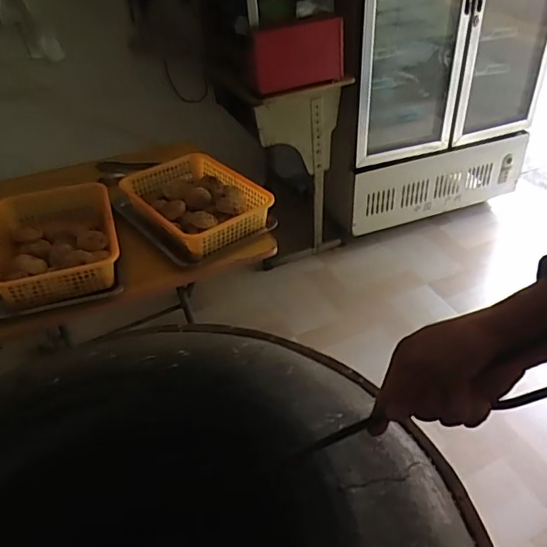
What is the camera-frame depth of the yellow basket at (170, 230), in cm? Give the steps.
Edges: (119, 183), (274, 203)
True size across the view ~ 40.9 cm
Apparent size = sqrt((274 - 119)**2 + (203 - 183)**2) = 156 px
Focal length ~ 520 px
Distance = focal length * true size / apparent size = 520 * 40.9 / 156 = 136.3 cm
